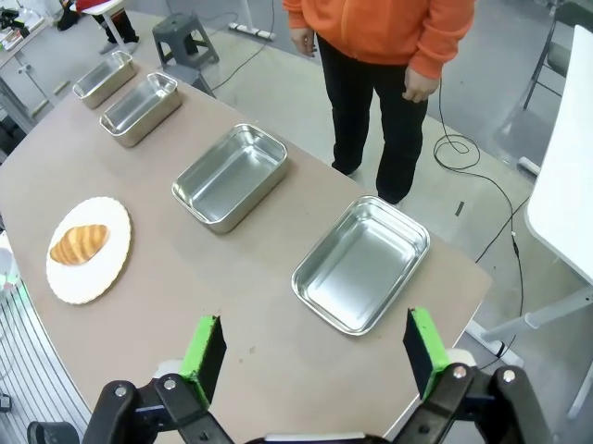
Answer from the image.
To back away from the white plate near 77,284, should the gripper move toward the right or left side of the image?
Right

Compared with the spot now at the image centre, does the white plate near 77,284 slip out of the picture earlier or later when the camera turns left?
Later

